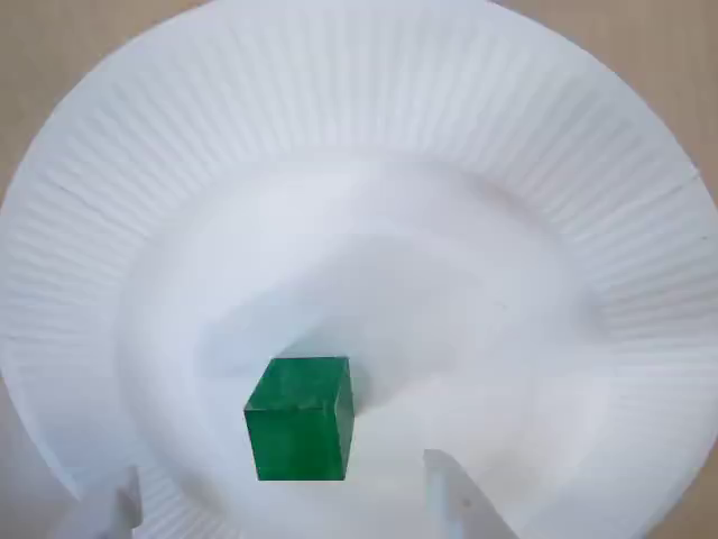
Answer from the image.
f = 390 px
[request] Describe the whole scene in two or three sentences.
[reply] A green cube sits on a white plate with a ridged rim, which rests on a light brown surface. Two blurry, pale gripper fingers show at the bottom edge of the photo, and soft shadows fall across the plate.
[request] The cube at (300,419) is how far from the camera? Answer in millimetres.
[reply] 91 millimeters
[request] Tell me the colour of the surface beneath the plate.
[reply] The surface beneath the plate is light brown.
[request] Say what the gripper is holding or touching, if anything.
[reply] Nothing.
